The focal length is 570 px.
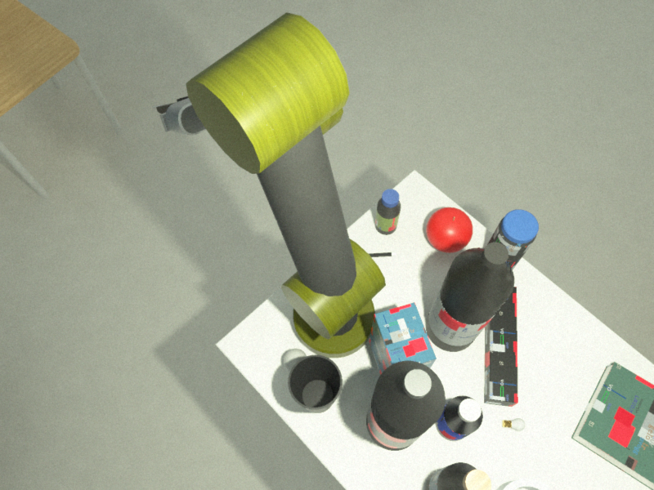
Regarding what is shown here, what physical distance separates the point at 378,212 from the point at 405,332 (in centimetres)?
25.8

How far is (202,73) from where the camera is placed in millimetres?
509

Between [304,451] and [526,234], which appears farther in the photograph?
[304,451]

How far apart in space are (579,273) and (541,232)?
0.642 feet

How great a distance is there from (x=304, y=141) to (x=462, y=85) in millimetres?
1982

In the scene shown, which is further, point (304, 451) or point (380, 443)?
point (304, 451)

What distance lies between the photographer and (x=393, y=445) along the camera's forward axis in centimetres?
83.3

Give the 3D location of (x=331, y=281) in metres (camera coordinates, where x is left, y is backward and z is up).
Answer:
(-0.006, -0.763, -0.049)

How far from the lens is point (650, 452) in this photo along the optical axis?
86.2cm

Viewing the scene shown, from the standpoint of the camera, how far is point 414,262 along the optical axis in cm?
103.7

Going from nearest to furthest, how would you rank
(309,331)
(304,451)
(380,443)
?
1. (380,443)
2. (309,331)
3. (304,451)

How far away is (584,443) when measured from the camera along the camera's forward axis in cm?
89.0

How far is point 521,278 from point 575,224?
1.215m

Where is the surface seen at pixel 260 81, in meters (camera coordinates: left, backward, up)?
(0.058, -0.497, 0.143)

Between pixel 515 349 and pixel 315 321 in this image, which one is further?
pixel 515 349

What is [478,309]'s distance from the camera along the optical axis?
0.763 metres

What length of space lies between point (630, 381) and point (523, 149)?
1.476m

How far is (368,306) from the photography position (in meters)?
0.966

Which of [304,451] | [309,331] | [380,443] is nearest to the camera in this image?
[380,443]

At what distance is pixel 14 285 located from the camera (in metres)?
2.022

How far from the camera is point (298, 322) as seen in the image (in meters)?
0.956

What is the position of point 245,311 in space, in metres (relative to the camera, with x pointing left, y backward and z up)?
(0.281, -1.966, -0.230)

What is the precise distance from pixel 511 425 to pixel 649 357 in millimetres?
1246
